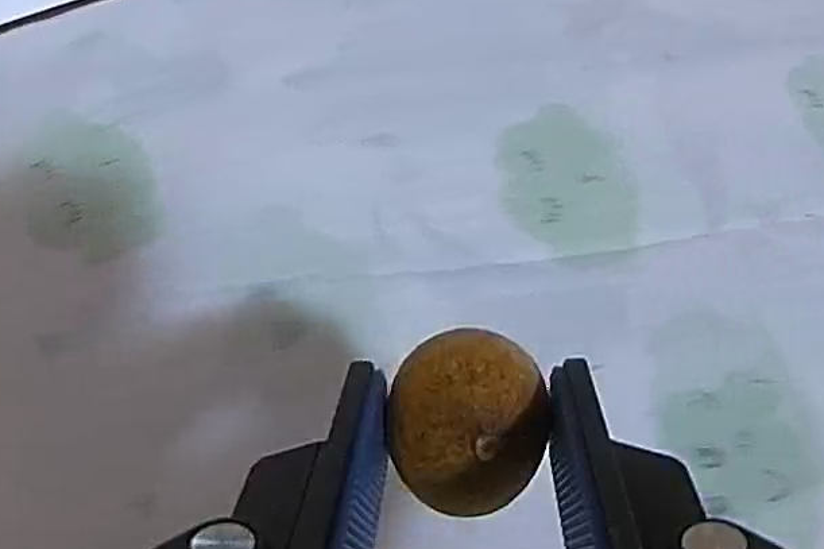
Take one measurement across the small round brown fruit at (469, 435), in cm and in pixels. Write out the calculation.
Physical size ~ 2.9 cm
Opposite edges: (469, 328), (469, 517)
Size in the image = 517 - 328 = 189 px
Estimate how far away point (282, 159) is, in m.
0.260
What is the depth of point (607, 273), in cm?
23.6
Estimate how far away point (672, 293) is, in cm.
23.3
